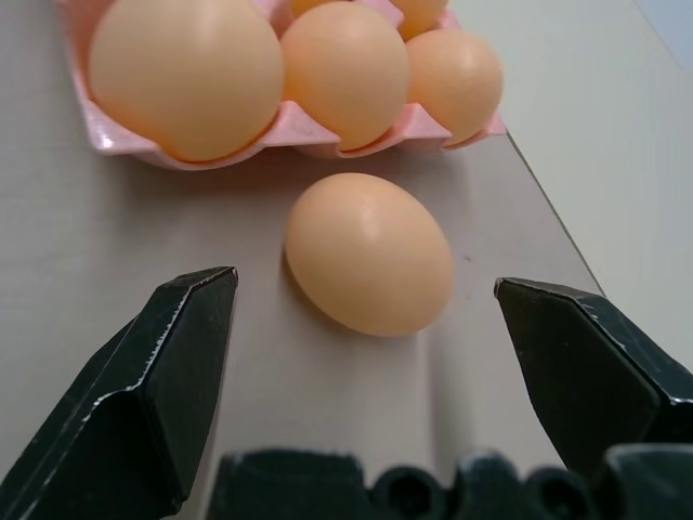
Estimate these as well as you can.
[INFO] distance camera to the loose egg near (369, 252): 0.105 m.
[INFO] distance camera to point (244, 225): 0.122 m.
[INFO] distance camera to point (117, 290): 0.101 m.
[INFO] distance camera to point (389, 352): 0.127 m.
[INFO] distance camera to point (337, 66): 0.114 m.
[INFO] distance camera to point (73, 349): 0.092 m.
